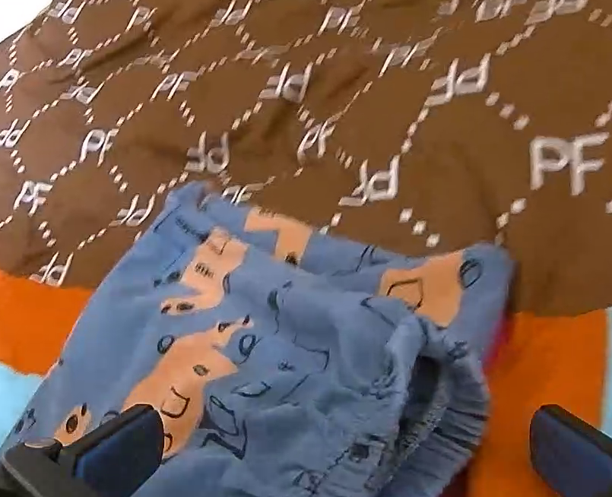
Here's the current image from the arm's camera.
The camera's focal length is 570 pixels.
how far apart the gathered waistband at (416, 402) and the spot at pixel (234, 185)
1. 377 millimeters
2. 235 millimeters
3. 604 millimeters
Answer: 2.
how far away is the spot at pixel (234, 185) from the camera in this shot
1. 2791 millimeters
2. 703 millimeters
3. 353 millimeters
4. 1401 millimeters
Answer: 3.
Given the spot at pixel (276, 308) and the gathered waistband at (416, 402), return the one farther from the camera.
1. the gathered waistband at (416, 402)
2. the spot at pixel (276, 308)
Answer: 2.
